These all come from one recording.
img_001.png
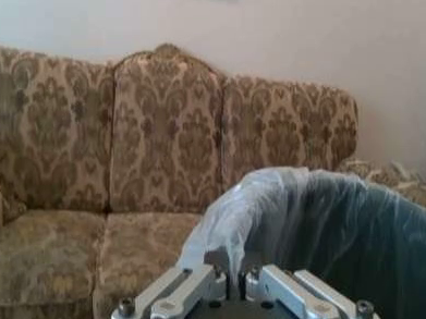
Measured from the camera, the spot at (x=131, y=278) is 1.1 m away.
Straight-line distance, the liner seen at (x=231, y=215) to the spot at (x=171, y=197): 1.5 m.
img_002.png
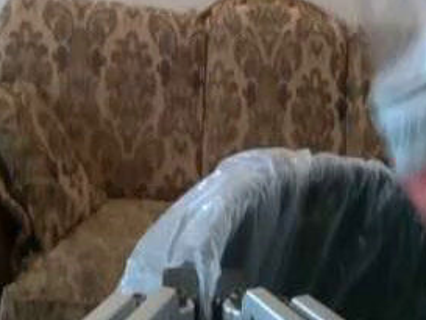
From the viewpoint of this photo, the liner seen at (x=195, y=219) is 0.2 m away.
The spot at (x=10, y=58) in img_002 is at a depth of 1.7 m.
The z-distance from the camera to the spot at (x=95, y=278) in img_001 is 1.2 m.
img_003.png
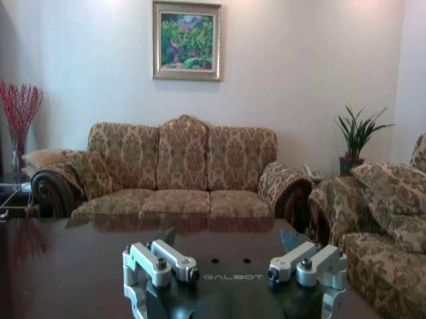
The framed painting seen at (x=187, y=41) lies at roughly 2.6 m from the camera.
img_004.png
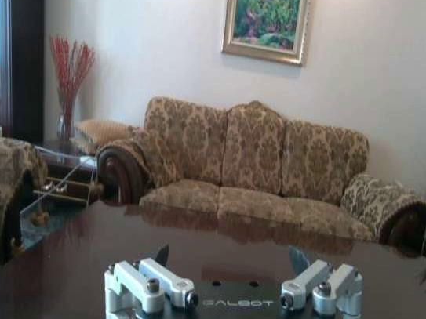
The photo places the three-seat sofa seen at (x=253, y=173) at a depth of 2.3 m.
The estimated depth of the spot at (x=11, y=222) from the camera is 1.2 m.
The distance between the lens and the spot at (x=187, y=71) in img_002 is 1.8 m.
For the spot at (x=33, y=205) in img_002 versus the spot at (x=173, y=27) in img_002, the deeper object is the spot at (x=173, y=27) in img_002.
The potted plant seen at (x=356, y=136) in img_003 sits 2.5 m from the camera.
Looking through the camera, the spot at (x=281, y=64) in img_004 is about 2.6 m away.
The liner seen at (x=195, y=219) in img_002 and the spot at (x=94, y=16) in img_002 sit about 1.6 m from each other.
